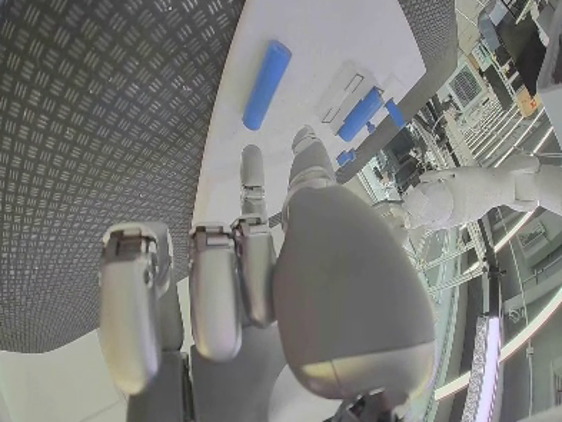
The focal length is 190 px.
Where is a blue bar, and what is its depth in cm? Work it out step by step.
Location: (275, 62)
Edge pixels: (251, 129), (281, 44)
Apparent size = √((281 − 251)² + (129 − 44)²) = 90 px
Real size ≈ 5.0 cm
Distance from the camera = focal length × real size / apparent size = 190 × 5.0 / 90 = 10.6 cm
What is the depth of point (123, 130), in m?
0.08
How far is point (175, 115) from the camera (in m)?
0.10
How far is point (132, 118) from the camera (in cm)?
8.3
